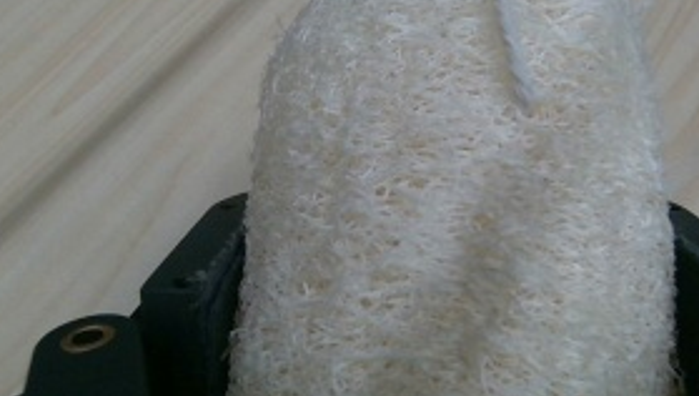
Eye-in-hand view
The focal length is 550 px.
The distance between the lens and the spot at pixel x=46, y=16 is 0.20m.
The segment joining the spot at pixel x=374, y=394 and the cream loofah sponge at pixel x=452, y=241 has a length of 0.02m.
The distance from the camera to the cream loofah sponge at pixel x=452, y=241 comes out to 0.06m.
